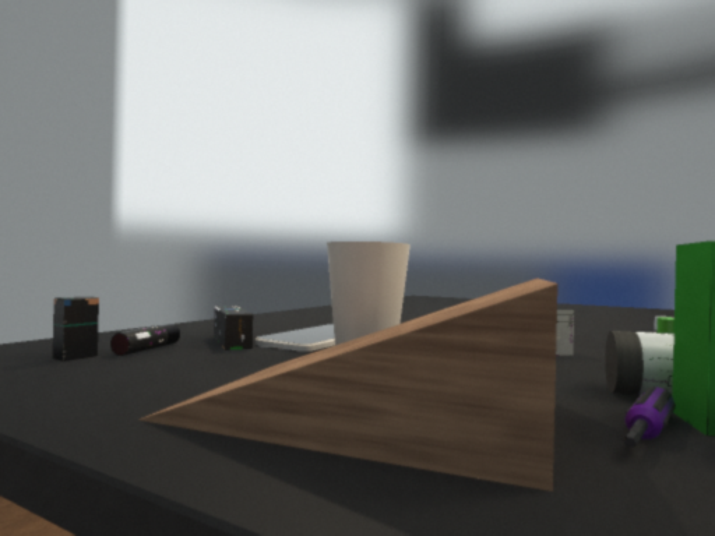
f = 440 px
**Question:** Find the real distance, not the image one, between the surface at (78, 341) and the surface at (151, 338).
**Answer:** ~6 centimetres

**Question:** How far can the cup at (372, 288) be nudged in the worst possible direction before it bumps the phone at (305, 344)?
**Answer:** ~4 centimetres

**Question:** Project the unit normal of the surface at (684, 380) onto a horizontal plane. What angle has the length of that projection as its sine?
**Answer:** ~90 degrees

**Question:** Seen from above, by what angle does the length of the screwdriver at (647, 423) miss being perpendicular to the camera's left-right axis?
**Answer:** ~41 degrees

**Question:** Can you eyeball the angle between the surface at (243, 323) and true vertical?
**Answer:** ~0 degrees

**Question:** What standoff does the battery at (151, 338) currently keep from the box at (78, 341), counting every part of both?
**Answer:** ~1 centimetre

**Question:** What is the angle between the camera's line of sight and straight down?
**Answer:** ~90 degrees

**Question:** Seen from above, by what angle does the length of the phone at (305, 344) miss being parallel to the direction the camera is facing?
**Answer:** ~30 degrees

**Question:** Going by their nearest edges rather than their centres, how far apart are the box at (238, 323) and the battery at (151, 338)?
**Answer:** ~4 centimetres

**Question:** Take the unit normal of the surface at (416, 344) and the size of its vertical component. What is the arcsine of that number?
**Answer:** ~0 degrees

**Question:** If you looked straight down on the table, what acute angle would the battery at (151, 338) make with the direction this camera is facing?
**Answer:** ~15 degrees

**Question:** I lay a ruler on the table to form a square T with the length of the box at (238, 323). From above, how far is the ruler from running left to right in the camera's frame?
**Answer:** ~25 degrees

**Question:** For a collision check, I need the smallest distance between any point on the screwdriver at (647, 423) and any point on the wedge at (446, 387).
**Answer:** ~3 centimetres

